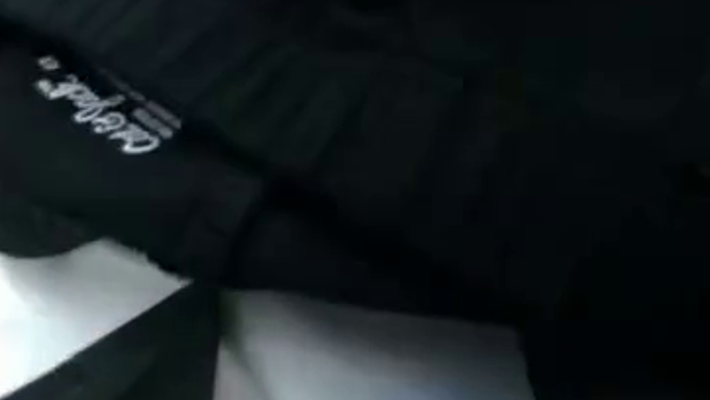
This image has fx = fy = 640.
Report the depth value at point (210,208).
Approx. 9.1cm.
What is the distance between the camera and point (46,391)?
Approx. 6.2cm.
i need the depth for point (340,365)
Approx. 9.7cm.
distance from camera to point (132,24)?
Approx. 10.1cm.
How far off is point (171,316) from whoever took this picture?
Approx. 8.3cm.
Distance of point (497,191) from the lens?
Approx. 8.6cm.
How far would I have to move to get from point (463,228) to point (497,191) in a straight line?
Approx. 0.7cm.
So how far away from us is point (463,228) in this picture?
Approx. 8.5cm.
